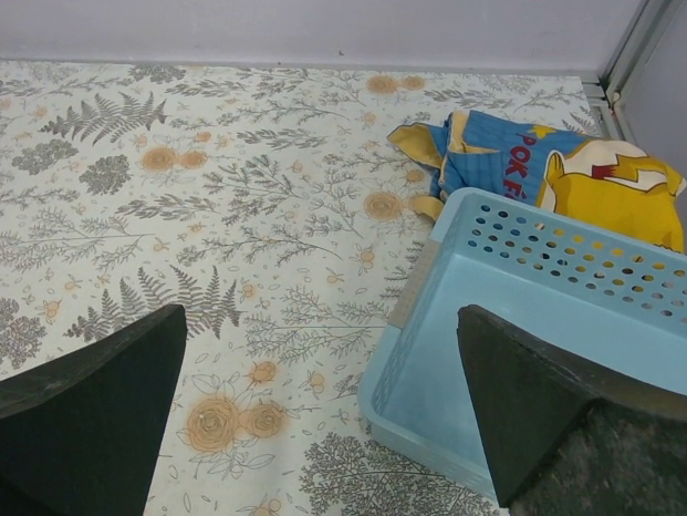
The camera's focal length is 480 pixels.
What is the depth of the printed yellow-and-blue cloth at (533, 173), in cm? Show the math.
Real span ~ 26.5 cm
Opposite edges: (399, 149), (676, 199)
Span in the image = sqrt((676 - 399)**2 + (199 - 149)**2) = 281 px
Distance from the camera = focal length * real span / span in the image = 480 * 26.5 / 281 = 45.3 cm
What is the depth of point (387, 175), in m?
0.52
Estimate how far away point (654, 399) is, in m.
0.07
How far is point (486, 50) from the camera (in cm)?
62.7
